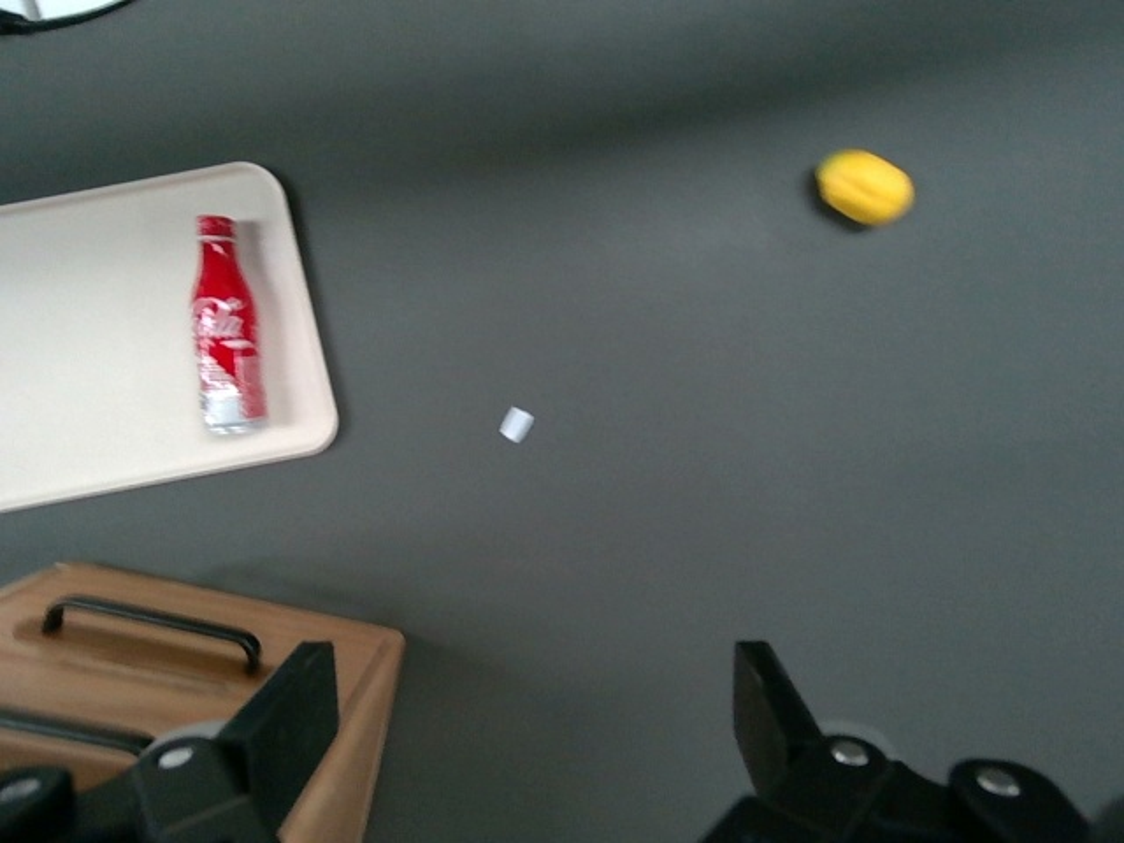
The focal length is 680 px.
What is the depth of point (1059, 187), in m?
0.641
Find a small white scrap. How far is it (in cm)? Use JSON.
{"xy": [515, 425], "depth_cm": 64.9}
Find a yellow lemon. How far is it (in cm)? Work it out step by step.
Position in the image: (864, 188)
Edge pixels: (818, 165), (908, 210)
Size in pixels = sqrt((908 - 818)^2 + (210 - 165)^2) = 101 px
True size ≈ 9.0 cm
Depth = focal length * true size / size in pixels = 680 * 9.0 / 101 = 60.6 cm
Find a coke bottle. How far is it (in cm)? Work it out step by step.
Position in the image: (227, 325)
Edge pixels: (213, 217), (237, 432)
Size in pixels = sqrt((237 - 213)^2 + (432 - 217)^2) = 216 px
True size ≈ 19.3 cm
Depth = focal length * true size / size in pixels = 680 * 19.3 / 216 = 60.8 cm
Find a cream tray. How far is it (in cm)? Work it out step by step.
Position in the image: (88, 352)
Edge pixels: (117, 184), (172, 479)
Size in pixels = sqrt((172 - 117)^2 + (479 - 184)^2) = 300 px
True size ≈ 27.5 cm
Depth = focal length * true size / size in pixels = 680 * 27.5 / 300 = 62.3 cm
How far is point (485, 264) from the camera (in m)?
0.629
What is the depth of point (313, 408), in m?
0.640
